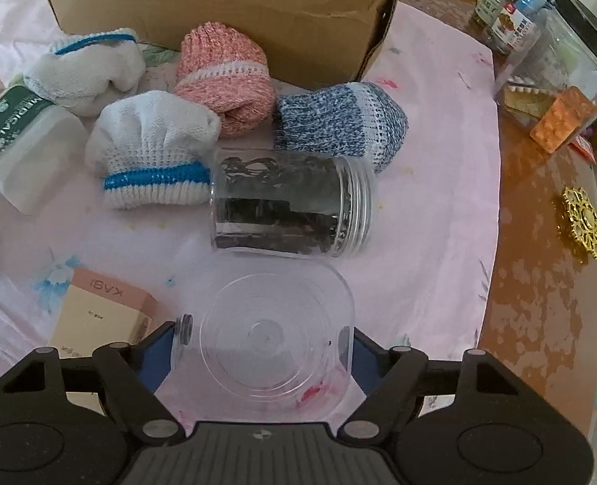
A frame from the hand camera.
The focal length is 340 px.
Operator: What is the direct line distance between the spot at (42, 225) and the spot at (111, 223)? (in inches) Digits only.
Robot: 1.9
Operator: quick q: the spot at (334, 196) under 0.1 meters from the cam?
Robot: No.
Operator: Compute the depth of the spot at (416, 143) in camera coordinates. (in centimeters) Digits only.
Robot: 23.4
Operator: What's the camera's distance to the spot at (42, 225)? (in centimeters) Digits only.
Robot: 16.4
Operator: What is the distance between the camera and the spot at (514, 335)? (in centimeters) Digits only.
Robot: 19.7
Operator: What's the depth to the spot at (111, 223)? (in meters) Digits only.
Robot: 0.173
